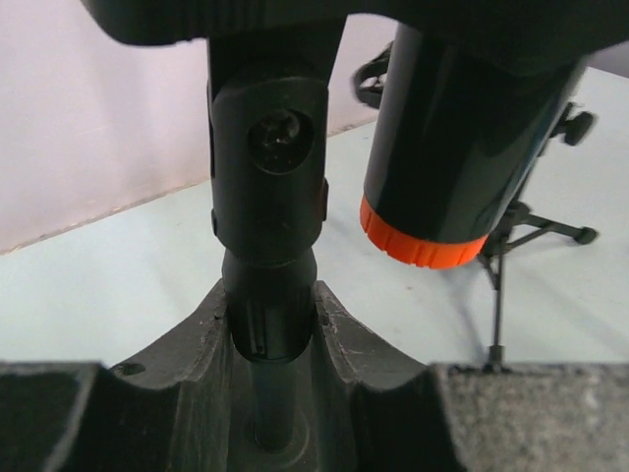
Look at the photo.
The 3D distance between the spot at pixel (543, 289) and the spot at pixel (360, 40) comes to 36.1 centimeters.
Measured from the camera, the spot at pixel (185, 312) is 34.6 centimeters away.
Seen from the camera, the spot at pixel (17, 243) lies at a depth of 41.6 centimeters.
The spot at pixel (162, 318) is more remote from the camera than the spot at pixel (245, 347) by 22.3 centimeters.
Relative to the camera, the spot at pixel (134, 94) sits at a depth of 40.8 centimeters.
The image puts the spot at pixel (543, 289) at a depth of 37.3 centimeters.
